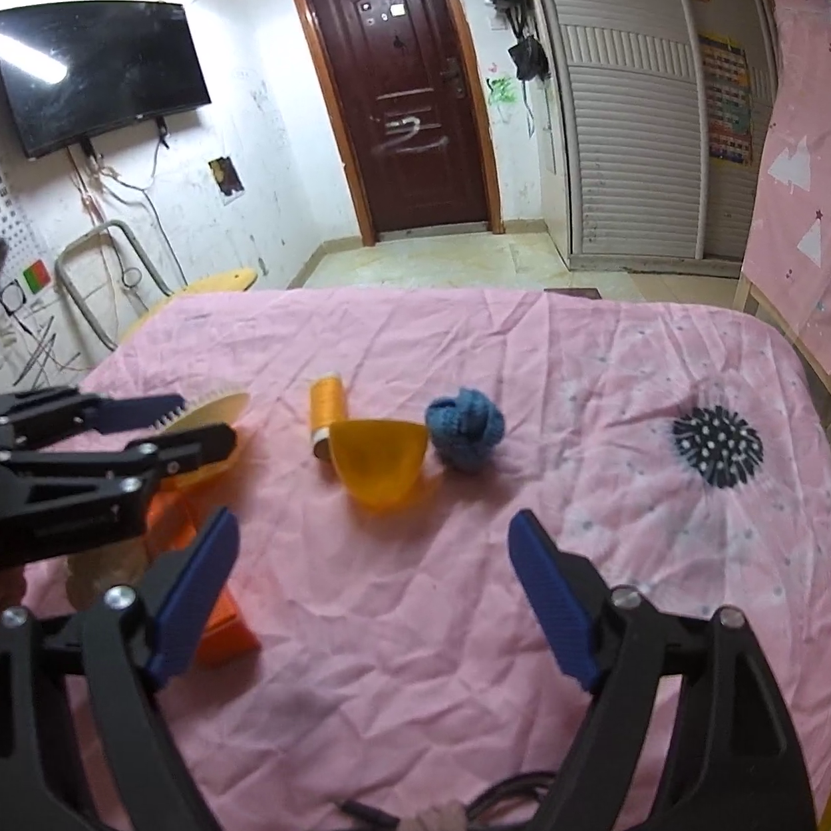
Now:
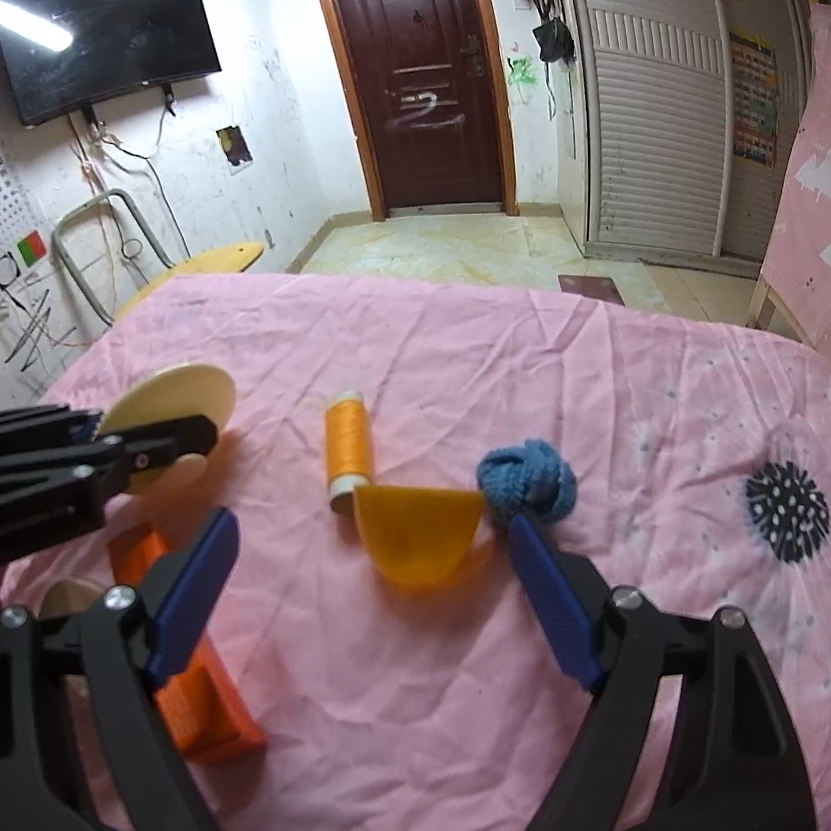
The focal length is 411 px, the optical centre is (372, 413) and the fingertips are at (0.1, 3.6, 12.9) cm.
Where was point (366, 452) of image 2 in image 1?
[342, 413]
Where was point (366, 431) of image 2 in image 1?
[343, 400]
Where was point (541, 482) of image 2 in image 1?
[470, 414]
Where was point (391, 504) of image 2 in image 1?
[353, 433]
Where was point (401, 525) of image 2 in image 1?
[361, 446]
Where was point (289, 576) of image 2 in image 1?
[280, 509]
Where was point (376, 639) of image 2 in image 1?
[349, 549]
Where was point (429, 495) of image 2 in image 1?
[382, 424]
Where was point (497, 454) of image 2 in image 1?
[438, 401]
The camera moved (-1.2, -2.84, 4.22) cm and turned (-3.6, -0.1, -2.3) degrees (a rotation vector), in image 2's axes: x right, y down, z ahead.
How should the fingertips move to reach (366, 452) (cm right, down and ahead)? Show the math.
Same point in image 1: (342, 413)
Lens distortion: small
Corrected for the turn = (342, 413) rotated by (3.6, 0.1, 2.3) degrees = (343, 386)
Shift in y = 386 - 452 = -66 px
Pixels from centre = 386 - 413 = -27 px
Depth = (focal length × move down - pixels from centre × move ahead) / shift = (411 × (-2.84) - (-27) × 4.22) / (-66) = (-1167.24 - (-113.94)) / (-66) = -1053.3 / (-66) = 16.0 cm
Right of the camera = (x - centre x) × depth / focal length = (366 - 372) × 16.0 / 411 = -0.2 cm
Down from the camera = (y - centre y) × depth / focal length = (452 - 413) × 16.0 / 411 = 1.5 cm
Offset = (right, down, depth) - fingertips = (-0.2, 1.5, 16.0) - (0.1, 3.6, 12.9) = (-0.3, -2.1, 3.1) cm
Between the fingers? no
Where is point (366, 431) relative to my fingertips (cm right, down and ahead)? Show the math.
Same point in image 1: (343, 400)
Lens distortion: small
Corrected for the turn = (343, 400) rotated by (3.6, 0.1, 2.3) degrees = (345, 373)
Shift in y = 373 - 431 = -58 px
Pixels from centre = 373 - 413 = -40 px
Depth = (focal length × move down - pixels from centre × move ahead) / shift = (411 × (-2.84) - (-40) × 4.22) / (-58) = (-1167.24 - (-168.8)) / (-58) = -998.44 / (-58) = 17.2 cm
Right of the camera = (x - centre x) × depth / focal length = (366 - 372) × 17.2 / 411 = -0.3 cm
Down from the camera = (y - centre y) × depth / focal length = (431 - 413) × 17.2 / 411 = 0.8 cm
Offset = (right, down, depth) - fingertips = (-0.3, 0.8, 17.2) - (0.1, 3.6, 12.9) = (-0.4, -2.8, 4.3) cm
Between the fingers? no
